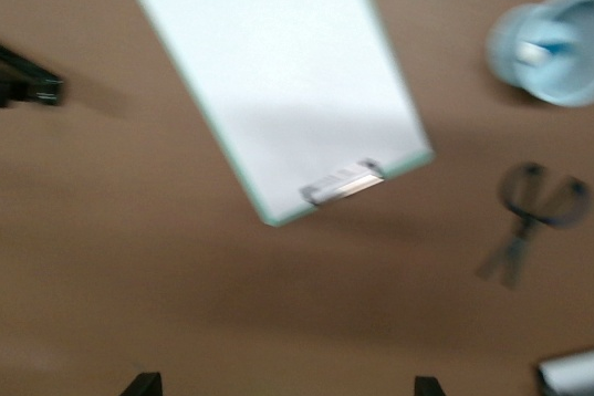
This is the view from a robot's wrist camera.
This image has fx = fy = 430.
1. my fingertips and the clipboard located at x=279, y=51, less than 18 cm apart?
No
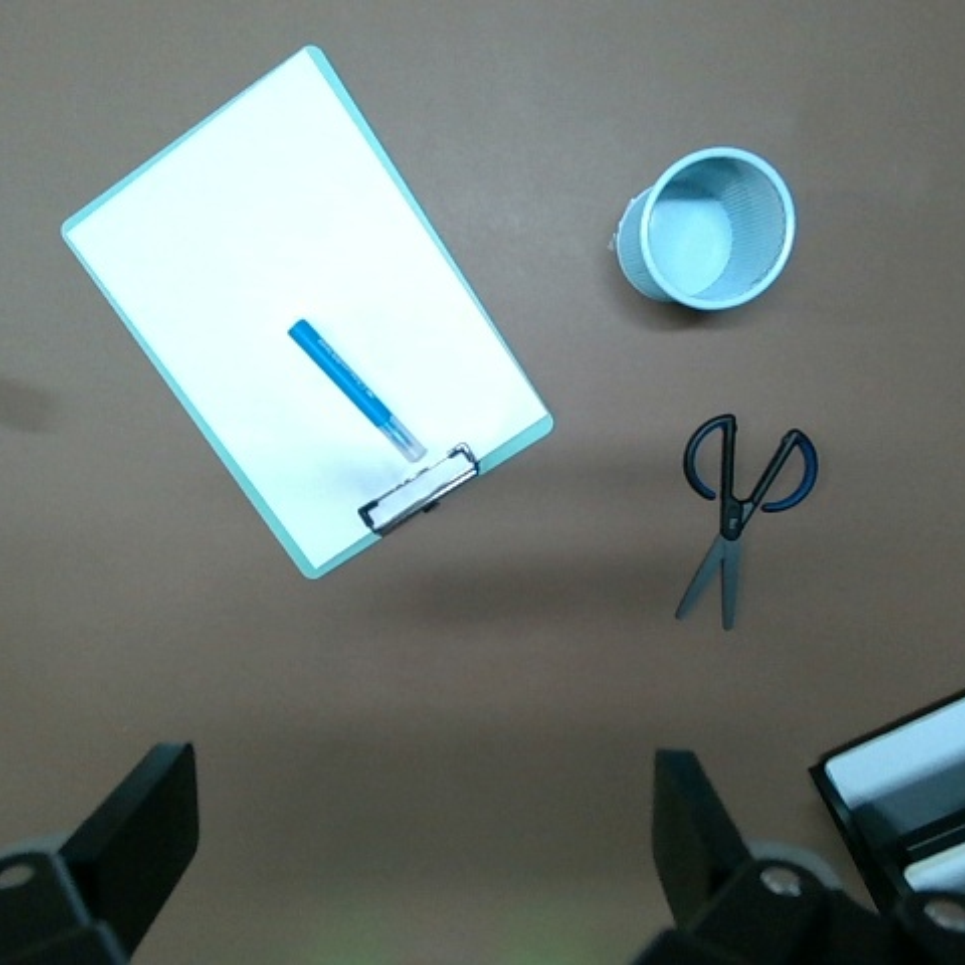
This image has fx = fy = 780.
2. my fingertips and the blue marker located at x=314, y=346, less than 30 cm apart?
No
